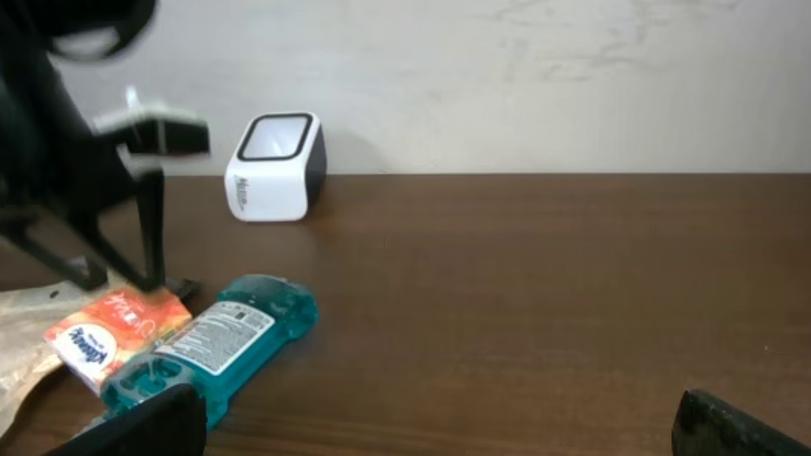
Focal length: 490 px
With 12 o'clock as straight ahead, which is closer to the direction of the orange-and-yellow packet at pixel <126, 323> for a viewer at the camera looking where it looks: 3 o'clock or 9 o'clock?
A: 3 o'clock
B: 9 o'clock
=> B
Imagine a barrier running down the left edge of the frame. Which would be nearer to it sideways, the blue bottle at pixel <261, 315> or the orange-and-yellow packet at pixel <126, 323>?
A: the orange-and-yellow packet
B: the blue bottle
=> A
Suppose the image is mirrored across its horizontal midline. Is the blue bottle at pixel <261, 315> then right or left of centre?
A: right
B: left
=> B
